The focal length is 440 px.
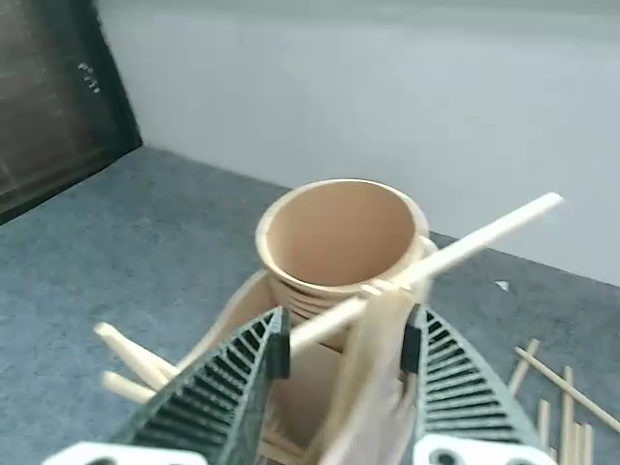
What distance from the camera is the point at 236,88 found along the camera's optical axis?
20.61 inches

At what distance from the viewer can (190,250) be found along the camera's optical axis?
471 millimetres

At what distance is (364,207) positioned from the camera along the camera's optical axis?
8.72 inches

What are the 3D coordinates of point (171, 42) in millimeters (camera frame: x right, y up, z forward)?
(-184, 234, 539)

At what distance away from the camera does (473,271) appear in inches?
16.95

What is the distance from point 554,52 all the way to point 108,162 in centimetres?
60.8

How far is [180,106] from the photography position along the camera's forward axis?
60.0 cm

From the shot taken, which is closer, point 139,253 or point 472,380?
point 472,380

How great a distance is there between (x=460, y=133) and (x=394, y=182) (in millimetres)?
94

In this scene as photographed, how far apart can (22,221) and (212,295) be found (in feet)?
0.944

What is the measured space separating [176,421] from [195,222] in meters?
0.444

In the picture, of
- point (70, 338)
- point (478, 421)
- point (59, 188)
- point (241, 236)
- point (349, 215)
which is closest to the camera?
point (478, 421)

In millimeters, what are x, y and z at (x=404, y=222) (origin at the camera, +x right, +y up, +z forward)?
(40, 5, 209)

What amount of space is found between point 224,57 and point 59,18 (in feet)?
0.760

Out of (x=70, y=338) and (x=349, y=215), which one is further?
(x=70, y=338)

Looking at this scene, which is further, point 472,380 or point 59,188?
point 59,188

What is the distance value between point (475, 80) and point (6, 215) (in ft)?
1.893

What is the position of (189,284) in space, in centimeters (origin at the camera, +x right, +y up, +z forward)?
(-13.0, -5.1, 43.2)

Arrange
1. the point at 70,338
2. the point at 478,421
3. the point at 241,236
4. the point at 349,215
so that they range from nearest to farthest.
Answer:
the point at 478,421 < the point at 349,215 < the point at 70,338 < the point at 241,236

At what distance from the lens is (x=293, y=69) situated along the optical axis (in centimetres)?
46.3

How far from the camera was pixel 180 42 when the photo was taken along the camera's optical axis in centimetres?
53.1

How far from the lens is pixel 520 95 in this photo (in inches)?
13.88

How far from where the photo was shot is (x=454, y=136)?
1.325ft
